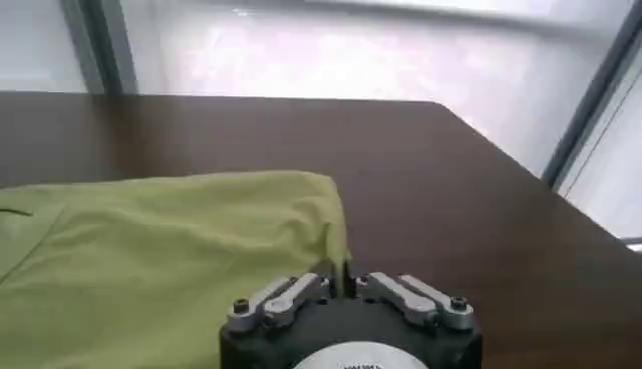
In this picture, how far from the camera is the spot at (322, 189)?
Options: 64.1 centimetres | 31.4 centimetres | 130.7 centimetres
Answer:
31.4 centimetres
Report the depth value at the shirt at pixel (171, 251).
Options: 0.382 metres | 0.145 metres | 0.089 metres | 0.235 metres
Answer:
0.235 metres
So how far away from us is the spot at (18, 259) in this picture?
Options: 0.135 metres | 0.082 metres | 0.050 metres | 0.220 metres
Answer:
0.220 metres
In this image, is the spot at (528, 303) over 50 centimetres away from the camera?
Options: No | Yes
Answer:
No
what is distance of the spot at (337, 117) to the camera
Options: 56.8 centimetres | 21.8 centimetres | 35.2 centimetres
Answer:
56.8 centimetres
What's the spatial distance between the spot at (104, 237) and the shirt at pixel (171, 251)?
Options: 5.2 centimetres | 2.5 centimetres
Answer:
5.2 centimetres
